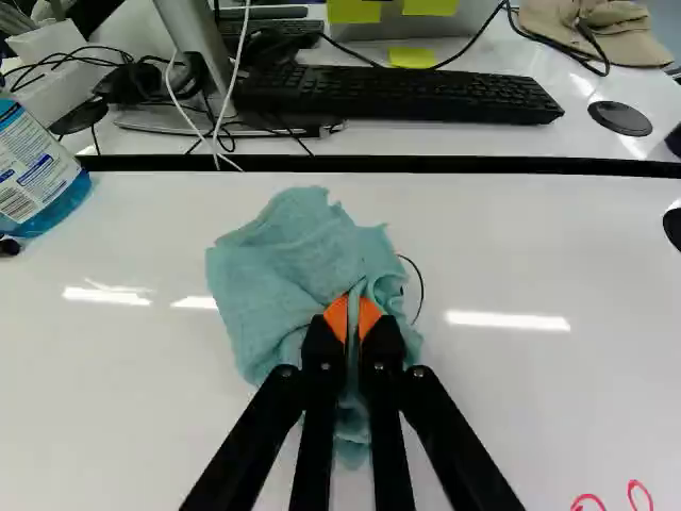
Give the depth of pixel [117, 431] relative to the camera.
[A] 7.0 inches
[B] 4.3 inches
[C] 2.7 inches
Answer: [A]
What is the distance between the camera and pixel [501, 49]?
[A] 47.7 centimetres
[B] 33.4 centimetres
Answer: [A]
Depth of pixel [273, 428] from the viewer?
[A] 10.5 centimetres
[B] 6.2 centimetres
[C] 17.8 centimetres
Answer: [A]
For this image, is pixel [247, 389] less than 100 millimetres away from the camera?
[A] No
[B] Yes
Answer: [A]
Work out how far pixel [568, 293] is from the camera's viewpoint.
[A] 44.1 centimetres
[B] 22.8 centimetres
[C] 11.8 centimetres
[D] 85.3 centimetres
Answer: [B]
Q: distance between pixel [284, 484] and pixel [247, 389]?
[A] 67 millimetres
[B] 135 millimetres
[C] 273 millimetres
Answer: [A]
